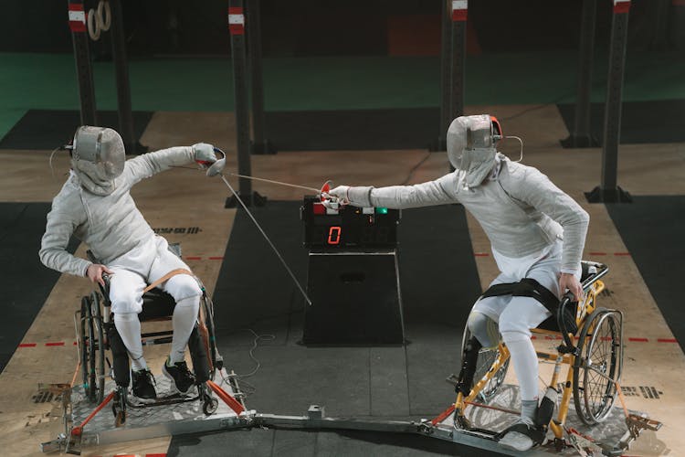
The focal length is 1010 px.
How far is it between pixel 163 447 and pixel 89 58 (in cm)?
490

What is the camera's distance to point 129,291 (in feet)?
18.7

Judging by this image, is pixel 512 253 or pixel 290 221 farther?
pixel 290 221

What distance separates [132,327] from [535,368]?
88.3 inches

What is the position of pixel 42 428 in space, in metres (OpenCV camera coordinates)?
(-1.78, 1.19, 6.01)

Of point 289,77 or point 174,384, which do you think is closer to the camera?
point 174,384

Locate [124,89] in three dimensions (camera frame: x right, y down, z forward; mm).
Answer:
(-2354, -1505, 10930)

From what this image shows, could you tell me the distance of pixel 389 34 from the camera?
16547mm

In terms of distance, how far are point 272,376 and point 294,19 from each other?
11737mm

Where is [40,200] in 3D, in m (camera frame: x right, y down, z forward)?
(-2.89, -0.27, 9.68)

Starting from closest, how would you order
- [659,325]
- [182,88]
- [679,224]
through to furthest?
[659,325] < [679,224] < [182,88]

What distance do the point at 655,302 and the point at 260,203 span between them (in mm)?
3768

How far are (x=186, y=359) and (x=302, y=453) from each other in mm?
1503

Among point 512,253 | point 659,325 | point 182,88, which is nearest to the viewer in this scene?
point 512,253

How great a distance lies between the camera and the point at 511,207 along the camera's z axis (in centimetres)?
546

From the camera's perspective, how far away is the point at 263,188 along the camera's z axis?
995cm

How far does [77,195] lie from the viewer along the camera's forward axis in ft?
19.0

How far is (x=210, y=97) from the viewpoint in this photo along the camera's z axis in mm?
13547

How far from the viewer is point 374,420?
19.6ft

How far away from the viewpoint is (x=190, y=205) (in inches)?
377

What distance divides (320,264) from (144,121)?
5874 mm

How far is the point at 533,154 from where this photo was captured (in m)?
10.9
